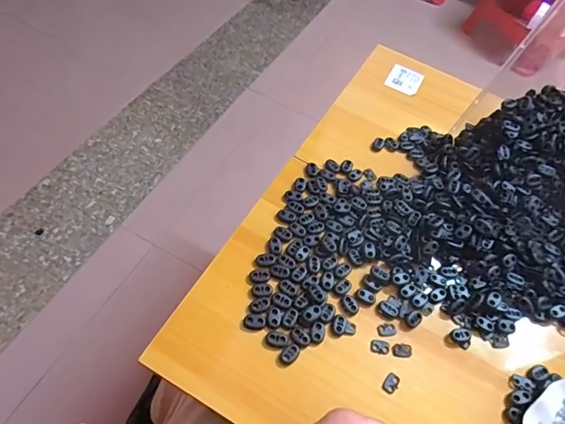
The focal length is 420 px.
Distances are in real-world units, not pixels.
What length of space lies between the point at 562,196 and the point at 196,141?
3.008ft

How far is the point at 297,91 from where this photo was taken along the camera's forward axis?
1.308 m

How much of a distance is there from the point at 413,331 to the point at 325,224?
0.484ft

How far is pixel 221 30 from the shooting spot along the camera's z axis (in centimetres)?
153.4

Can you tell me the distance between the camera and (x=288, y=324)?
412 mm

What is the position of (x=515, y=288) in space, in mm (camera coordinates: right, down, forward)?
(255, 83, 454)

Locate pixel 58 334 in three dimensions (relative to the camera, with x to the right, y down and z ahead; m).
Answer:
(-0.451, 0.248, 0.845)

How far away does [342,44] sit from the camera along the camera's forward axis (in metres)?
1.516

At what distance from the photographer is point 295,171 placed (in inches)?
20.52

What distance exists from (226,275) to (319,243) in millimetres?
109

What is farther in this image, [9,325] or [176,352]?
[9,325]

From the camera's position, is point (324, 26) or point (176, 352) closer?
point (176, 352)

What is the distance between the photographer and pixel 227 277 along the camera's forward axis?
433mm

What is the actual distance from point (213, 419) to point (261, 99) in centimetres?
105.3

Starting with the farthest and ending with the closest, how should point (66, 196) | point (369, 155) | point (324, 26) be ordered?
point (324, 26) > point (66, 196) > point (369, 155)

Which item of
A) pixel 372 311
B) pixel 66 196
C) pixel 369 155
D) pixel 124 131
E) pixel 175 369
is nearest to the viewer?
pixel 175 369

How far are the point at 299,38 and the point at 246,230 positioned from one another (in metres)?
1.279

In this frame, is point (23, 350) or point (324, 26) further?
point (324, 26)

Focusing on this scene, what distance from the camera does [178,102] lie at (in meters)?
1.277

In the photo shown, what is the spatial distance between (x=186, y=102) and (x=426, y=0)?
4.022 feet

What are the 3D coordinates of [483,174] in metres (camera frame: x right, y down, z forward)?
(0.248, -0.046, 0.514)

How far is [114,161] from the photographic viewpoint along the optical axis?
1.118m

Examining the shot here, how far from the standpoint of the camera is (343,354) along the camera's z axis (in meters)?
0.405
